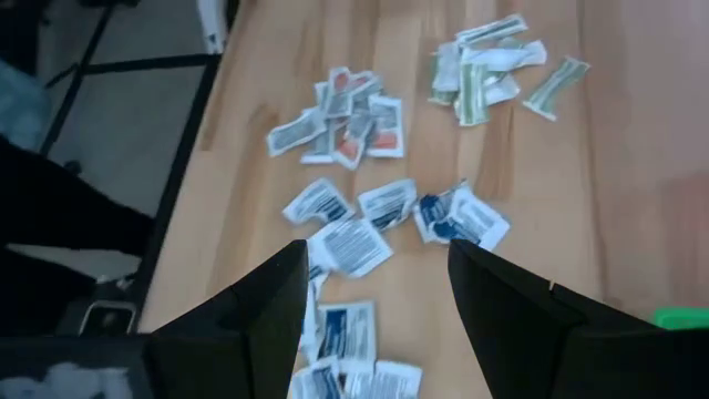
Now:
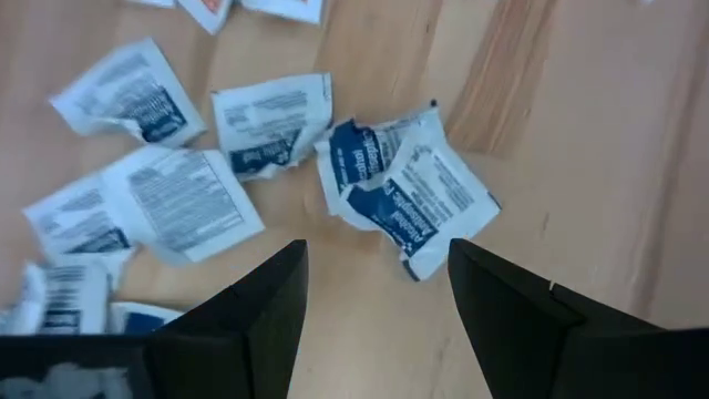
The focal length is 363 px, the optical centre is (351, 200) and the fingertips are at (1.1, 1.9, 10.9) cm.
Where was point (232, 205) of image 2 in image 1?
[375, 244]
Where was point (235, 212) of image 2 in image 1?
[377, 247]
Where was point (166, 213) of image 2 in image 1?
[343, 253]
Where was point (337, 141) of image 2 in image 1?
[422, 205]
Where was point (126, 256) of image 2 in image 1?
[323, 279]
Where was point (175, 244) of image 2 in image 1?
[349, 268]
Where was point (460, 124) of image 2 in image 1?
[480, 187]
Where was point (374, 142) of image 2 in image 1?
[440, 202]
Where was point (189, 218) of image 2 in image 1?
[355, 254]
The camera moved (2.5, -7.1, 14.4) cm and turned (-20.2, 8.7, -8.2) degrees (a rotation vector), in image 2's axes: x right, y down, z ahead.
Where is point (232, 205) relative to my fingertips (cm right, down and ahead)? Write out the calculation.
In image 1: (375, 244)
Lens distortion: small
With the camera's turn undone = (375, 244) rotated by (20.2, -8.7, 8.2) degrees = (322, 113)
Parallax in y = 113 - 205 = -92 px
Pixels from centre = 113 - 200 = -87 px
Depth = (focal length × move down - pixels from centre × move ahead) / parallax = (363 × (-7.1) - (-87) × 14.4) / (-92) = (-2577.3 - (-1252.8)) / (-92) = -1324.5 / (-92) = 14.4 cm
Right of the camera = (x - centre x) × depth / focal length = (232 - 351) × 14.4 / 363 = -4.7 cm
Down from the camera = (y - centre y) × depth / focal length = (205 - 200) × 14.4 / 363 = 0.2 cm
Offset = (right, down, depth) - fingertips = (-4.7, 0.2, 14.4) - (1.1, 1.9, 10.9) = (-5.8, -1.7, 3.5) cm
Would the fingertips close on that exact spot? no
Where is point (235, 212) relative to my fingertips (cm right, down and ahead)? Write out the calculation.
In image 1: (377, 247)
Lens distortion: small
With the camera's turn undone = (377, 247) rotated by (20.2, -8.7, 8.2) degrees = (324, 117)
Parallax in y = 117 - 212 = -95 px
Pixels from centre = 117 - 200 = -83 px
Depth = (focal length × move down - pixels from centre × move ahead) / parallax = (363 × (-7.1) - (-83) × 14.4) / (-95) = (-2577.3 - (-1195.2)) / (-95) = -1382.1 / (-95) = 14.5 cm
Right of the camera = (x - centre x) × depth / focal length = (235 - 351) × 14.5 / 363 = -4.6 cm
Down from the camera = (y - centre y) × depth / focal length = (212 - 200) × 14.5 / 363 = 0.5 cm
Offset = (right, down, depth) - fingertips = (-4.6, 0.5, 14.5) - (1.1, 1.9, 10.9) = (-5.7, -1.4, 3.6) cm
Would the fingertips close on that exact spot? no
